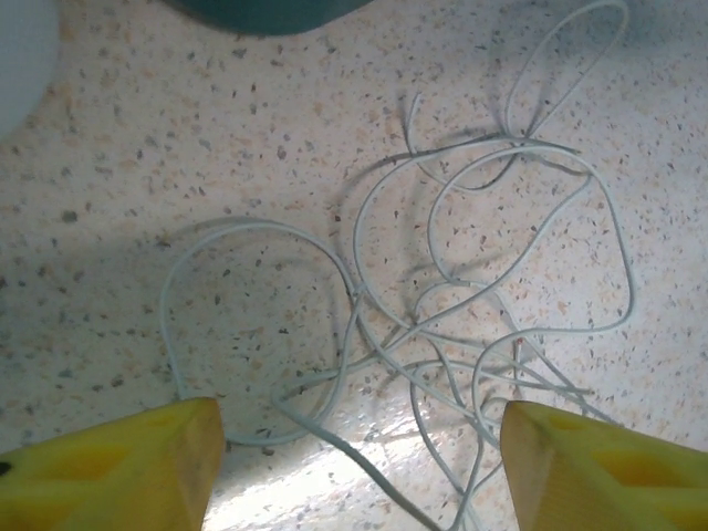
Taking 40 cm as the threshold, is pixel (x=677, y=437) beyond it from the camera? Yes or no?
No.
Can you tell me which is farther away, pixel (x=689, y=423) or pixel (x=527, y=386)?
Pixel (x=689, y=423).
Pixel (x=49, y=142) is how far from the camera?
11.4 cm.
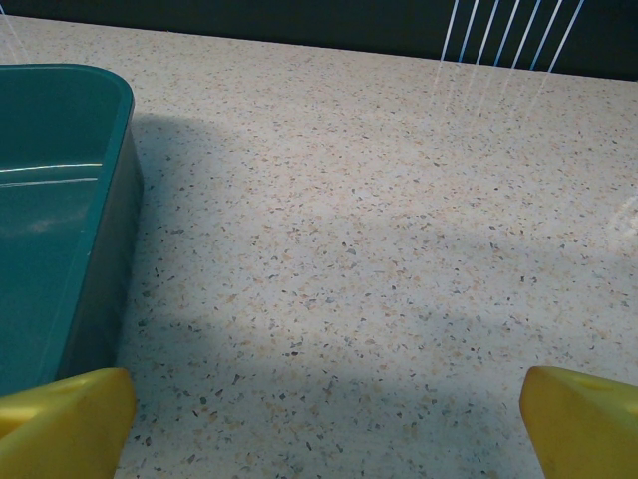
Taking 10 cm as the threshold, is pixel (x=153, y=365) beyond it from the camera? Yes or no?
Yes.
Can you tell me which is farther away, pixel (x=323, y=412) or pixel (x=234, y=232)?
Pixel (x=234, y=232).
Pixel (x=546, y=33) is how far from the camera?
37.5 cm.
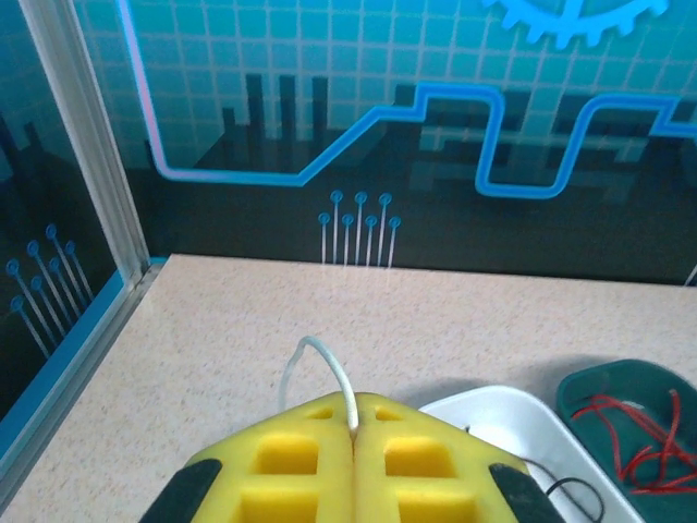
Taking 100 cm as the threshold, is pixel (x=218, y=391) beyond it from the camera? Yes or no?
No.
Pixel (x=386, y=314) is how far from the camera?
61.9 cm.
